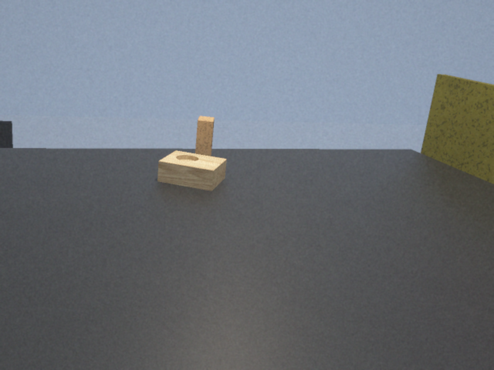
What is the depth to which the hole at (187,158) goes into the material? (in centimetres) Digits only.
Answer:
0.6
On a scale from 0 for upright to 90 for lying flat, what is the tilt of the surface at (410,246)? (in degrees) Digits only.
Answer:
90
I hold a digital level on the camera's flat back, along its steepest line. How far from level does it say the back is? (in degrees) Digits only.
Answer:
72
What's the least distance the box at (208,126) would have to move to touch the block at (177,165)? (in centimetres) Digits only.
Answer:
2.8
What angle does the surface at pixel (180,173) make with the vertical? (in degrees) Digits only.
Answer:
0
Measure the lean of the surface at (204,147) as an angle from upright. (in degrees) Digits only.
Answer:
0
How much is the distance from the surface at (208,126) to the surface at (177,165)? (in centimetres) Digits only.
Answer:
9.8
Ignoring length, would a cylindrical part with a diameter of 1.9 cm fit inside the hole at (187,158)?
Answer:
yes
